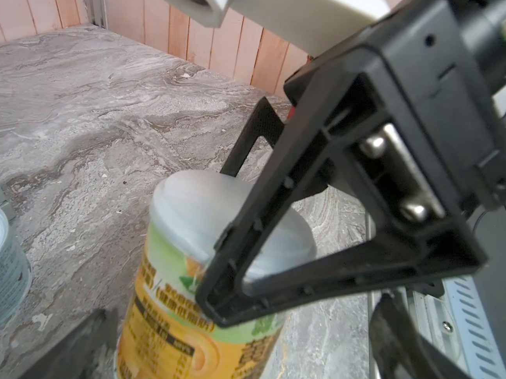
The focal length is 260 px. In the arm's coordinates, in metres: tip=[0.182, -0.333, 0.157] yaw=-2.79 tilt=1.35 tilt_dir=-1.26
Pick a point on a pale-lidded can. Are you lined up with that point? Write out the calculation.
Pale-lidded can: at (180, 356)
Spot straight below the gripper: (237, 321)
Error right in the picture ≈ -0.018 m
Error up in the picture ≈ -0.006 m
Picture right, in the arm's axes = (cos(yaw), sin(yaw)) = (cos(-2.79), sin(-2.79)) = (-0.939, -0.344)
Picture up, in the arm's axes = (-sin(yaw), cos(yaw)) = (0.344, -0.939)
Move = error right × picture right + error up × picture up = -0.018 × (-0.939, -0.344) + (-0.006) × (0.344, -0.939) = (0.015, 0.012) m
New position = tip + move = (0.182, -0.333) + (0.015, 0.012) = (0.197, -0.321) m
Length of the move = √(0.015² + 0.012²) = 0.019 m
Lined up (within 0.02 m)? 0.019 < 0.02, so yes
